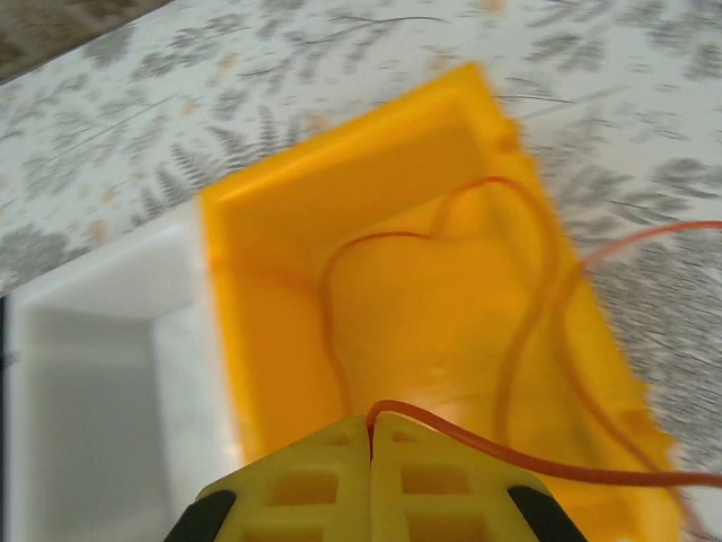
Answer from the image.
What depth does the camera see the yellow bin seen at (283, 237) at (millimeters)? The yellow bin seen at (283, 237) appears at a camera distance of 204 millimetres.
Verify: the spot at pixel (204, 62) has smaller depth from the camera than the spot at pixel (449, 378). No
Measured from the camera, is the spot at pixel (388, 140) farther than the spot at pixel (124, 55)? No
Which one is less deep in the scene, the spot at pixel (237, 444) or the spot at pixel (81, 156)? When the spot at pixel (237, 444) and the spot at pixel (81, 156) are compared by distance to the camera, the closer is the spot at pixel (237, 444).
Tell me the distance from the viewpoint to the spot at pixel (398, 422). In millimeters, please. The spot at pixel (398, 422) lies at roughly 86 millimetres from the camera.
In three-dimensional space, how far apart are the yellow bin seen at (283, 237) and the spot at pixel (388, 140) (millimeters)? The direct distance between the yellow bin seen at (283, 237) and the spot at pixel (388, 140) works out to 70 millimetres.
